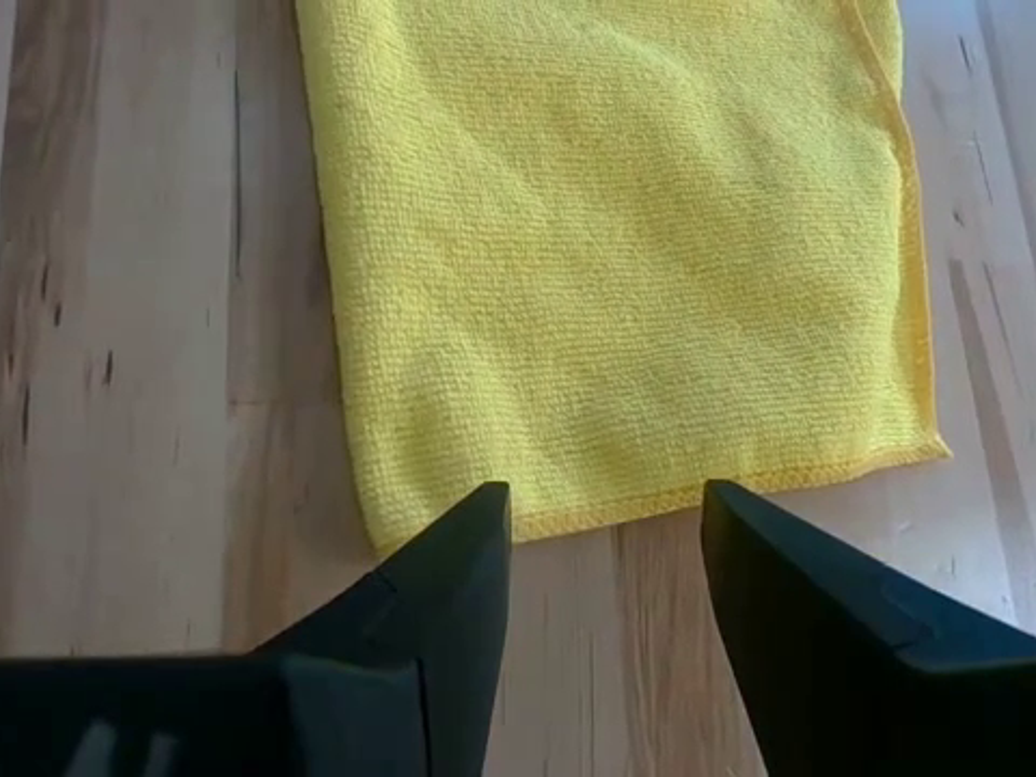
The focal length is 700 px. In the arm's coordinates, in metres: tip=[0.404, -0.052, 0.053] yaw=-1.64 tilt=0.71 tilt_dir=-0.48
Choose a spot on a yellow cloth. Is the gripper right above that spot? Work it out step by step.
Yellow cloth: pixel (618, 186)
Spot straight below the gripper: (505, 536)
Error right in the image ≈ 0.028 m
Error up in the image ≈ 0.096 m
Image right, in the arm's axes = (cos(yaw), sin(yaw)) = (cos(-1.64), sin(-1.64)) = (-0.069, -0.998)
Image up, in the arm's axes = (-sin(yaw), cos(yaw)) = (0.998, -0.069)
Move = error right · image right + error up · image up = 0.028 · (-0.069, -0.998) + 0.096 · (0.998, -0.069) = (0.094, -0.035) m
Goal = tip + move = (0.404, -0.052) + (0.094, -0.035) = (0.498, -0.087) m
Distance to move = √(0.094² + (-0.035)²) = 0.100 m
Lined up (within 0.02 m)? 0.100 ≥ 0.02, so no
